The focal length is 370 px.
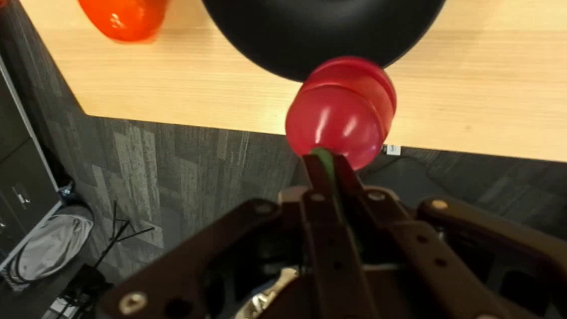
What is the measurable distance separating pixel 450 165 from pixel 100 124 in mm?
1544

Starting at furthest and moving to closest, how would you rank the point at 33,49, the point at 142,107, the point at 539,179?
the point at 33,49 > the point at 539,179 > the point at 142,107

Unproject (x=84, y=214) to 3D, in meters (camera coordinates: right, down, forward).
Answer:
(-1.308, 0.365, 2.382)

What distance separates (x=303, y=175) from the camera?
148mm

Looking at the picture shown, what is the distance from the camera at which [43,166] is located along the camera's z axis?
1.980 m

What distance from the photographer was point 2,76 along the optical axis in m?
1.633

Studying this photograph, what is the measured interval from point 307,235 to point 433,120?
30.1 cm

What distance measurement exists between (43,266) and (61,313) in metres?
0.347

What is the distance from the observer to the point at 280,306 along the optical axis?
8.2 cm

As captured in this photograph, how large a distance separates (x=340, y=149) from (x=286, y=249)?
0.064 metres

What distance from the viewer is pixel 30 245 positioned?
212.5cm

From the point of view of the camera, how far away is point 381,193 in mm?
132

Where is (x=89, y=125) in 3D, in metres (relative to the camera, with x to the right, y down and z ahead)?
(-0.956, -0.169, 1.796)

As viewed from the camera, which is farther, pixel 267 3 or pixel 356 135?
pixel 267 3

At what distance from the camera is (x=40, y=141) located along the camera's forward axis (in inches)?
80.79

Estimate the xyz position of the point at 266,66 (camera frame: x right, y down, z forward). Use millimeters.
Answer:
(-14, -75, 300)

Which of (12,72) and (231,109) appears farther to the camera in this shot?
(12,72)

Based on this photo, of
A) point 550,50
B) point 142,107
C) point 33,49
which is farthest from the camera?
point 33,49

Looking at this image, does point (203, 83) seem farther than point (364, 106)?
Yes

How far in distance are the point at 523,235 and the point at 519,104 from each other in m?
0.264

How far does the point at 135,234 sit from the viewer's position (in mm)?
2375

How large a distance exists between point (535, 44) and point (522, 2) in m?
0.035

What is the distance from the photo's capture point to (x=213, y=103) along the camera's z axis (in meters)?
0.439
